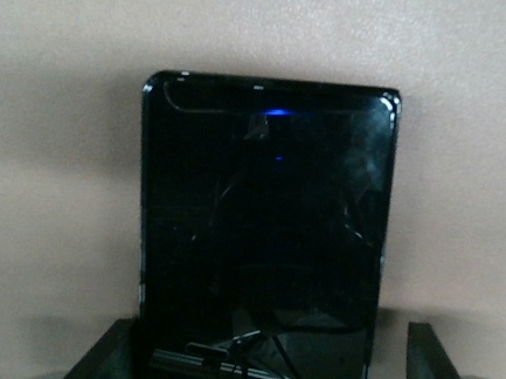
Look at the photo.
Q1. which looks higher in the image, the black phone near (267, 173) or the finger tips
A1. the black phone near (267, 173)

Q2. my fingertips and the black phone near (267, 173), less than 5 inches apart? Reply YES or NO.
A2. YES

